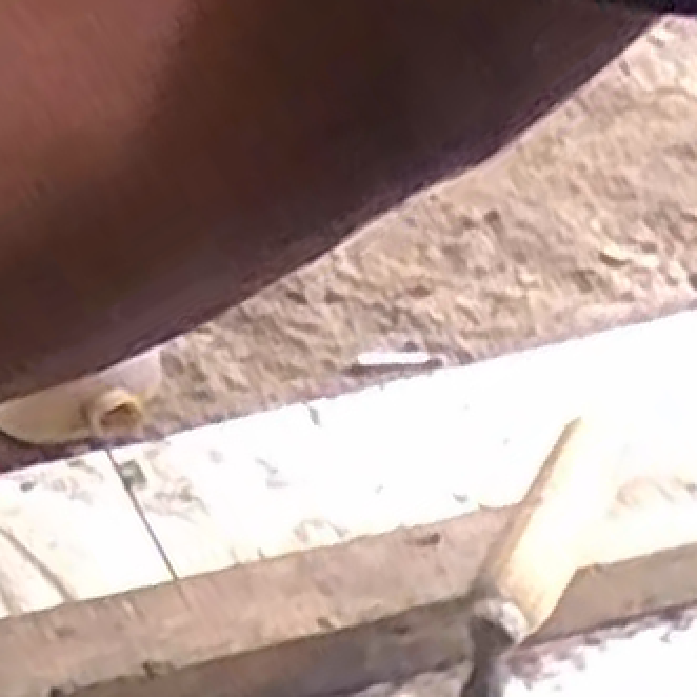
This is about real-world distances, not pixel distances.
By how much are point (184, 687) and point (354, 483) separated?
19.4 cm

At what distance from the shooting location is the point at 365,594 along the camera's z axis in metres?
0.623

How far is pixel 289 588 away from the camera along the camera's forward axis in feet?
2.049

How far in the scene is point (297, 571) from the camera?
0.633m

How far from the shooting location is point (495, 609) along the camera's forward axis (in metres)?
0.578

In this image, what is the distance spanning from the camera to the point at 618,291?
1.072 m

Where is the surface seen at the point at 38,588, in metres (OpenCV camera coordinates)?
(-0.141, 0.109, 0.675)

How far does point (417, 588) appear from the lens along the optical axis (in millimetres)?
625

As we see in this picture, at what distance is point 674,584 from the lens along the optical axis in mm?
656

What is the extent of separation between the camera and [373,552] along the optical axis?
2.115 feet

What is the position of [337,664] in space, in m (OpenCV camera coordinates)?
(-0.004, 0.129, 0.610)

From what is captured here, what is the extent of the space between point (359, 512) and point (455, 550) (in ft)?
0.358

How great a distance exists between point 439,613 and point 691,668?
11.1cm

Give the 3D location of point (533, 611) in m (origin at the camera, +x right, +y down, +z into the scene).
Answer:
(0.071, 0.101, 0.582)

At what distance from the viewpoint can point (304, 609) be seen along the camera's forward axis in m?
0.614
